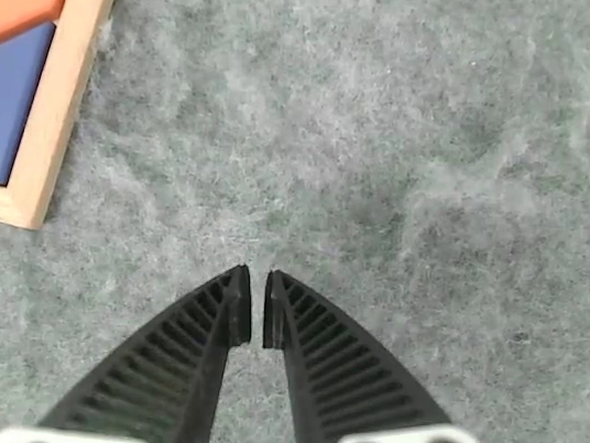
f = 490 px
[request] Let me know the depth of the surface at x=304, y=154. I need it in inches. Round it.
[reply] 6 in
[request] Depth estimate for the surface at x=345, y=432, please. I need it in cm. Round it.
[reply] 8 cm
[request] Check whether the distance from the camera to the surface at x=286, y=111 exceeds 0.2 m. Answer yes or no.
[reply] No
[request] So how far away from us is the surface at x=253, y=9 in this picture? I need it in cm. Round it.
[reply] 16 cm
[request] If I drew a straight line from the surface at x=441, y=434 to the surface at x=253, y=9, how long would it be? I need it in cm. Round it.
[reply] 13 cm
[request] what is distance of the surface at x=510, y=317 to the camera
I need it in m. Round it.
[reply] 0.17 m
